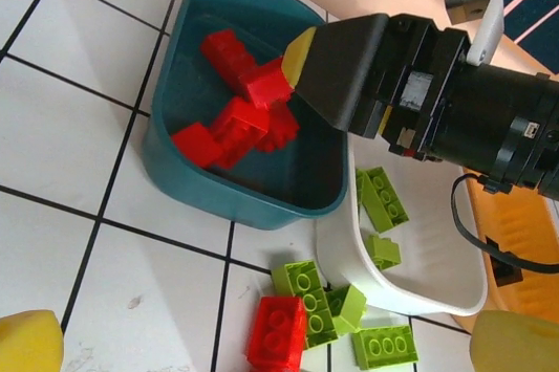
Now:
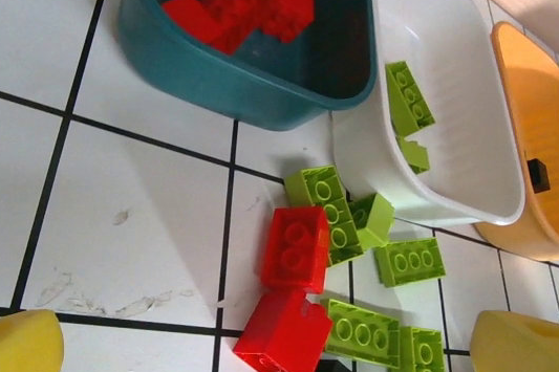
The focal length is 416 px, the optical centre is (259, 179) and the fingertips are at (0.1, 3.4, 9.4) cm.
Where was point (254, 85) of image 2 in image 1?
[244, 199]
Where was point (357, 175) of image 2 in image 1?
[334, 268]
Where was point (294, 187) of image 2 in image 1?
[279, 278]
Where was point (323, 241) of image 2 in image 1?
[300, 327]
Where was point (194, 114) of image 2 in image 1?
[198, 217]
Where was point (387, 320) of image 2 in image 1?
out of view
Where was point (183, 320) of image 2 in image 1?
out of view
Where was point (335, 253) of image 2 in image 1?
[311, 337]
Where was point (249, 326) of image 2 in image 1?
out of view
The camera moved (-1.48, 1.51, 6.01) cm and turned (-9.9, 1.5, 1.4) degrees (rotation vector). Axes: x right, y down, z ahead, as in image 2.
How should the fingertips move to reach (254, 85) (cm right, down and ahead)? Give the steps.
In image 1: (244, 199)
Lens distortion: small
Without the rotation = (244, 199) rotated by (9.9, -1.5, -1.4) degrees = (233, 127)
Parallax in y = 127 - 85 = 42 px
Pixels from centre = 127 - 179 = -52 px
Depth = (focal length × move down - pixels from centre × move ahead) / parallax = (416 × 1.51 - (-52) × 6.01) / 42 = (628.16 - (-312.52)) / 42 = 940.68 / 42 = 22.4 cm
Right of the camera = (x - centre x) × depth / focal length = (254 - 259) × 22.4 / 416 = -0.3 cm
Down from the camera = (y - centre y) × depth / focal length = (85 - 179) × 22.4 / 416 = -5.1 cm
From the fingertips = (right, down, depth) - fingertips = (-0.3, -5.1, 22.4) - (0.1, 3.4, 9.4) = (-0.4, -8.5, 13.0) cm
Between the fingers? no
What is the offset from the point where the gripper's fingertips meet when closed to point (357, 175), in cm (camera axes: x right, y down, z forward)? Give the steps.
In image 1: (334, 268)
Lens distortion: small
Without the rotation = (334, 268) rotated by (9.9, -1.5, -1.4) degrees = (323, 193)
Parallax in x = 323 - 357 = -34 px
Pixels from centre = 323 - 259 = 64 px
Depth = (focal length × move right - pixels from centre × move ahead) / parallax = (416 × (-1.48) - 64 × 6.01) / (-34) = (-615.68 - 384.64) / (-34) = -1000.32 / (-34) = 29.4 cm
Right of the camera = (x - centre x) × depth / focal length = (357 - 259) × 29.4 / 416 = 6.9 cm
Down from the camera = (y - centre y) × depth / focal length = (175 - 179) × 29.4 / 416 = -0.3 cm
From the fingertips = (right, down, depth) - fingertips = (6.9, -0.3, 29.4) - (0.1, 3.4, 9.4) = (6.8, -3.7, 20.0) cm
Between the fingers? no
